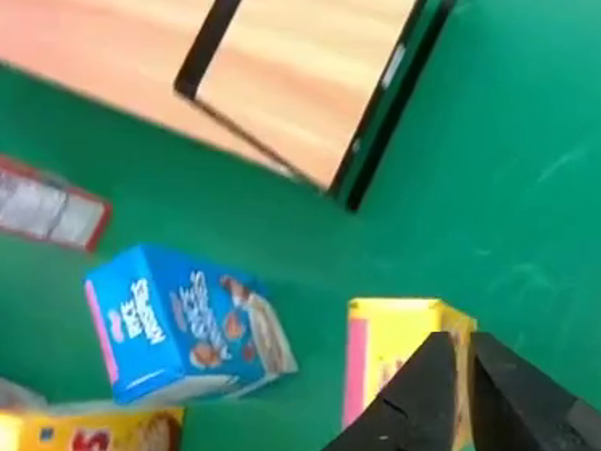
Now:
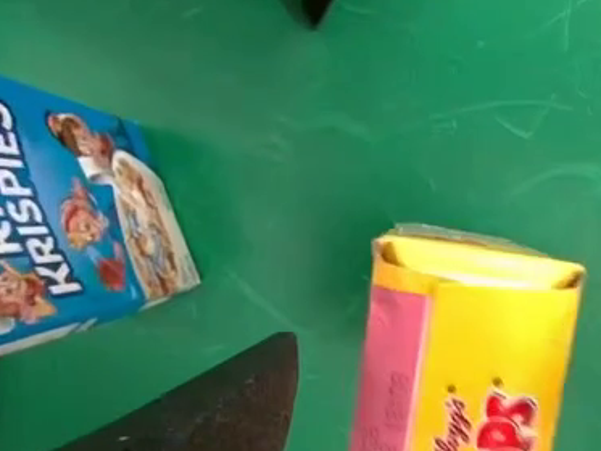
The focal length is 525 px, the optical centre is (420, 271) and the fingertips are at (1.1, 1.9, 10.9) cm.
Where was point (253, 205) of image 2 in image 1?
[328, 319]
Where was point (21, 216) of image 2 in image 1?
[208, 322]
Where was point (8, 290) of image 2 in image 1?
[203, 352]
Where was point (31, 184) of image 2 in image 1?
[212, 308]
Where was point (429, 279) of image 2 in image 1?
[369, 312]
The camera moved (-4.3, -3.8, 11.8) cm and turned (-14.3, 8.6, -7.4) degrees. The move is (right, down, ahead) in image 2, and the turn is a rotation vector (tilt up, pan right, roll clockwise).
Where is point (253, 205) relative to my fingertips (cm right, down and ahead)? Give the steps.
Same point in image 1: (328, 319)
Lens distortion: small
Corrected for the turn = (328, 319) rotated by (14.3, -8.6, 7.4) degrees = (245, 168)
Shift in y = 168 - 205 = -37 px
Pixels from centre = 168 - 271 = -103 px
Depth = (focal length * move down - pixels from centre * move ahead) / shift = (525 * (-3.8) - (-103) * 11.8) / (-37) = (-1995 - (-1215.4)) / (-37) = -779.6 / (-37) = 21.1 cm
Right of the camera = (x - centre x) * depth / focal length = (253 - 420) * 21.1 / 525 = -6.7 cm
Down from the camera = (y - centre y) * depth / focal length = (205 - 271) * 21.1 / 525 = -2.7 cm
From the fingertips = (right, down, depth) - fingertips = (-6.7, -2.7, 21.1) - (1.1, 1.9, 10.9) = (-7.8, -4.6, 10.2) cm
Would closing now pinch that exact spot? no
